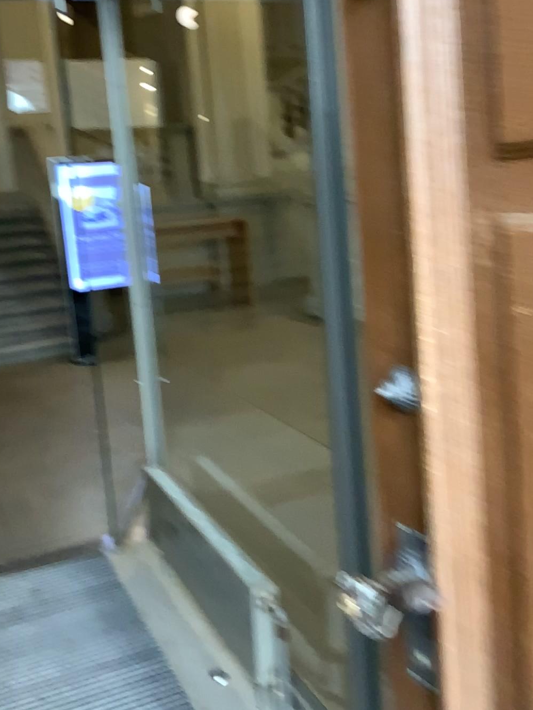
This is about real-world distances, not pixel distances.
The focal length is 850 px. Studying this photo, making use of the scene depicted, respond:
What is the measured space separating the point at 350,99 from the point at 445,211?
10.1 inches

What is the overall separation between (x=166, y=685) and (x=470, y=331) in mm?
2066

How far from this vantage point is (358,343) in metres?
1.68

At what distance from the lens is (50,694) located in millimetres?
2713

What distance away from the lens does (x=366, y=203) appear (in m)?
1.10

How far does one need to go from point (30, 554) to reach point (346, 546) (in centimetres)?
219

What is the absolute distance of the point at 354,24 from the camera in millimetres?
1057

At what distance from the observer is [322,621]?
2566 mm

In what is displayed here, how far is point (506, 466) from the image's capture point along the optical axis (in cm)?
97

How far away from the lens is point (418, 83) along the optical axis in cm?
95

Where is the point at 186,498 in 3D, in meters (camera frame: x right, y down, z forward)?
(-0.29, 0.53, 3.19)

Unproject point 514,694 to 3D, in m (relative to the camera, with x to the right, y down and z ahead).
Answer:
(0.30, 0.40, 1.04)

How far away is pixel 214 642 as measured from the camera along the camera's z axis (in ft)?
9.33

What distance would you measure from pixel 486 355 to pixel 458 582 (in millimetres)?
302

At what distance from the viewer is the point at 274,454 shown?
15.8 ft

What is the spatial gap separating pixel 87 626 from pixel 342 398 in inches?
65.1

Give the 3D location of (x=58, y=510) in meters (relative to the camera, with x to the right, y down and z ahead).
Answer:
(-1.00, 0.75, 4.21)
